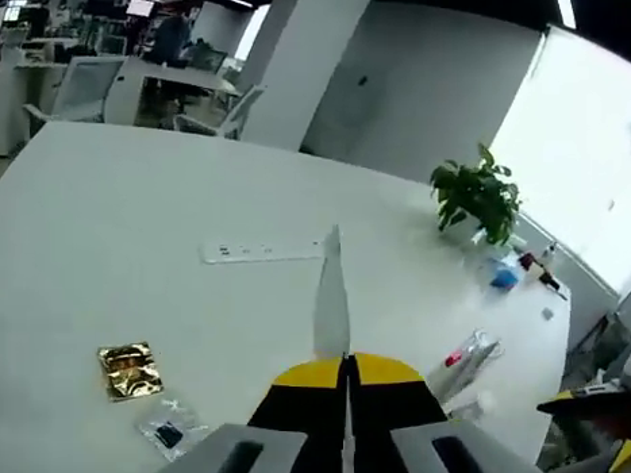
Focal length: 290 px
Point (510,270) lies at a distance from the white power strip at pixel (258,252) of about 31.5 in.
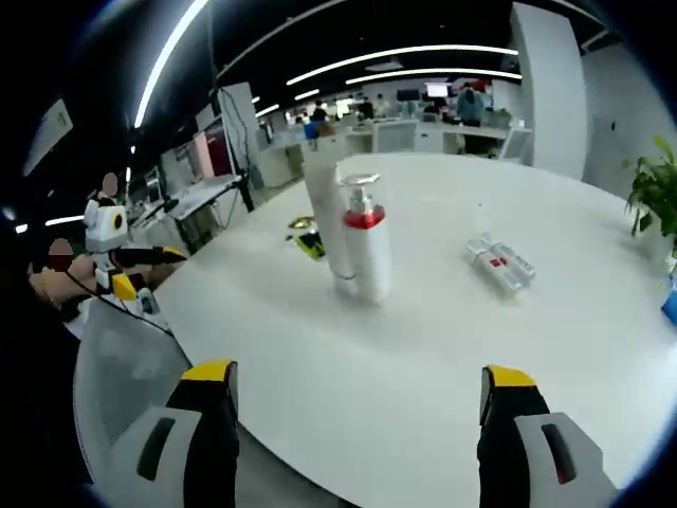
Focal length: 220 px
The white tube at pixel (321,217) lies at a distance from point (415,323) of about 6.8 in.
